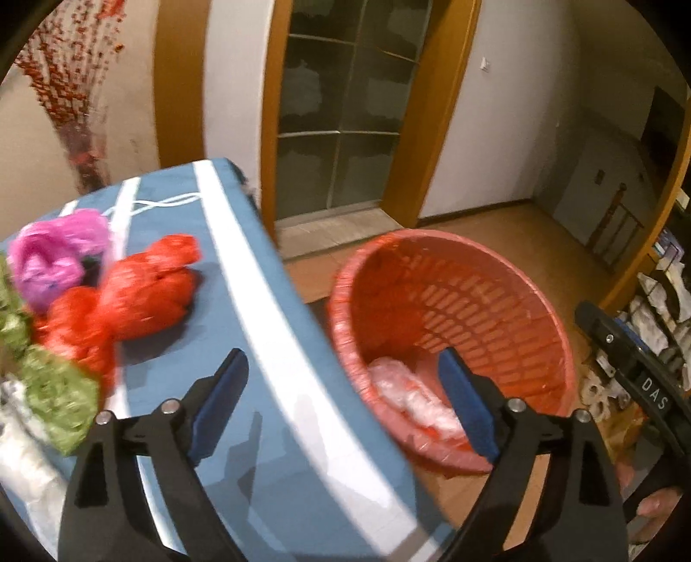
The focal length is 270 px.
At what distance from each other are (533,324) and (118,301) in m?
0.418

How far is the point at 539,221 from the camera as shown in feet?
8.366

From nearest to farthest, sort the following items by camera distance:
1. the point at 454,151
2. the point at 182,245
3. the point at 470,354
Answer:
the point at 182,245 < the point at 470,354 < the point at 454,151

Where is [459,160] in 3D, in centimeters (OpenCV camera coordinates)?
(77.1, -80.8, 150.8)

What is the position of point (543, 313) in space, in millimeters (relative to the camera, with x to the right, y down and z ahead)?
(252, 38, 262)

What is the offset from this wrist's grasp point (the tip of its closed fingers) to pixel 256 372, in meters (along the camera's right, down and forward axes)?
(-0.055, 0.023, 0.025)

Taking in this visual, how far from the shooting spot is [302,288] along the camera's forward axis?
1.239 m

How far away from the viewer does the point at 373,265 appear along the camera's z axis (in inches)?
11.26

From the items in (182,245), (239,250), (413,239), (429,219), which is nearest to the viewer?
(182,245)

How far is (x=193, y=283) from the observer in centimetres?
18.0

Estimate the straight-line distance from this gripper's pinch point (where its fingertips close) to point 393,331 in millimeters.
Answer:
297

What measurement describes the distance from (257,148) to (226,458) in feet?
3.083

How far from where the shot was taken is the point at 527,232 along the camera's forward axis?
2.177 meters

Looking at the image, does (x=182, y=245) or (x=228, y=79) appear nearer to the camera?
(x=182, y=245)

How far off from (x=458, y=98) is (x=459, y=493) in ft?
5.996

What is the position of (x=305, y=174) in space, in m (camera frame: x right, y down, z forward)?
(-0.204, -0.583, 1.347)

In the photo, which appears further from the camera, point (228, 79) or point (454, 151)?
point (454, 151)

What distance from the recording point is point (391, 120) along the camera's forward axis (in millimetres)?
1356

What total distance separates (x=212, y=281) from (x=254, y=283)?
0.122 ft

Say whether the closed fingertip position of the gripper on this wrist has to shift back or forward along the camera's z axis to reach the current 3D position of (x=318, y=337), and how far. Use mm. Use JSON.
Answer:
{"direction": "forward", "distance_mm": 53}

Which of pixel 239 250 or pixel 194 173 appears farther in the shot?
pixel 194 173

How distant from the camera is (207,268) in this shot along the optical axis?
0.689 feet

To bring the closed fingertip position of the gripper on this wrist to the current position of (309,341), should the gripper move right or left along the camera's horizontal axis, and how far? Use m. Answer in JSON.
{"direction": "left", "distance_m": 0.023}

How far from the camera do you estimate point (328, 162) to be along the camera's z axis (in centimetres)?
136.3

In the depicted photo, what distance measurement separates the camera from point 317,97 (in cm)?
104.5

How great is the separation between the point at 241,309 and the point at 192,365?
5.7 centimetres

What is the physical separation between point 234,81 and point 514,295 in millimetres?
906
